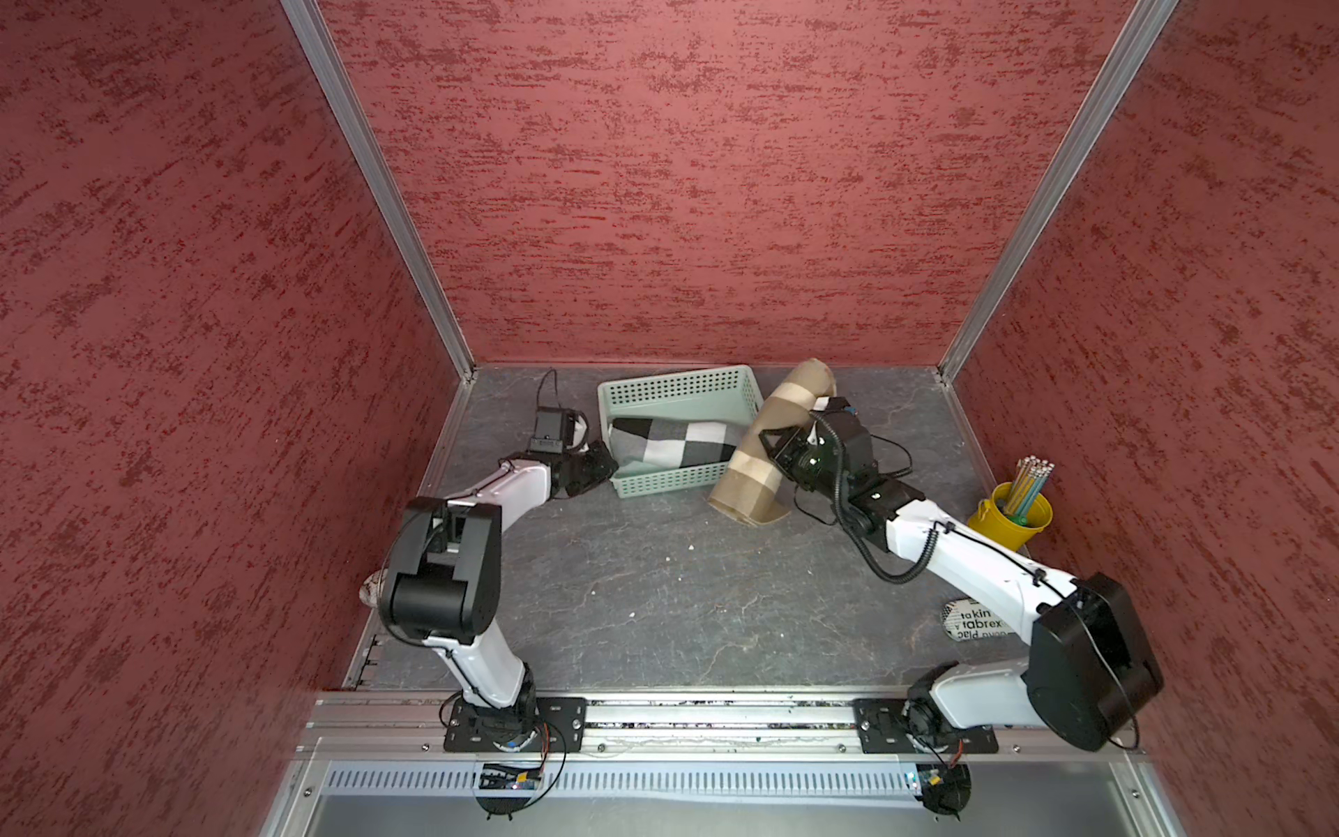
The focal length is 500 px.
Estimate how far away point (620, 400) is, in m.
1.129
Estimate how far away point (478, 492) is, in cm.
55.1
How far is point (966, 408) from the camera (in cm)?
121.5
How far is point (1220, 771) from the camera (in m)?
0.635
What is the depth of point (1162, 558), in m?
0.711
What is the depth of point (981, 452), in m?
1.147
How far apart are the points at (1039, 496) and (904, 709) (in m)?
0.432
